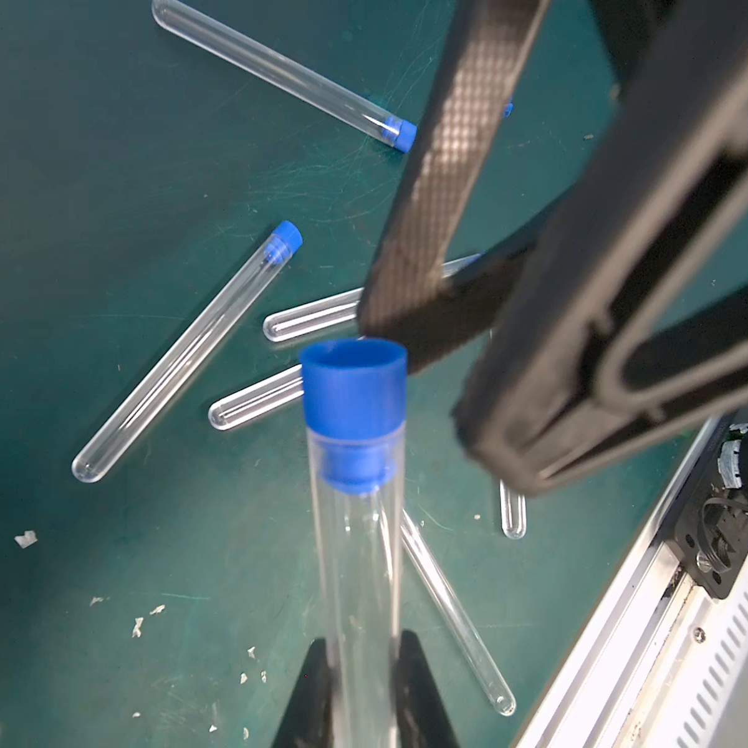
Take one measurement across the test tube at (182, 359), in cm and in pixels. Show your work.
Real size ≈ 15.6 cm
Endpoints: (78, 479), (297, 229)
Size in the image = sqrt((297 - 78)^2 + (479 - 229)^2) = 332 px
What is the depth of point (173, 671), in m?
0.19
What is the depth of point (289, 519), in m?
0.22
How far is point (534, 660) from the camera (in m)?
0.26
